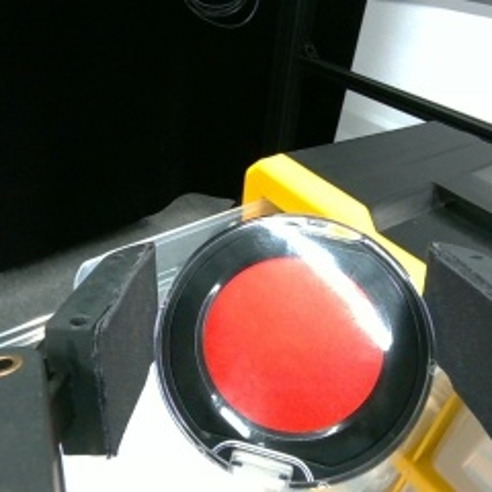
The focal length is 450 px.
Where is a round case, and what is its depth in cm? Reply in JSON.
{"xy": [294, 347], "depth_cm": 8.9}
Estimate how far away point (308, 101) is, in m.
1.453
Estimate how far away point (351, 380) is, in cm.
8.7
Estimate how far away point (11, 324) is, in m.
1.298
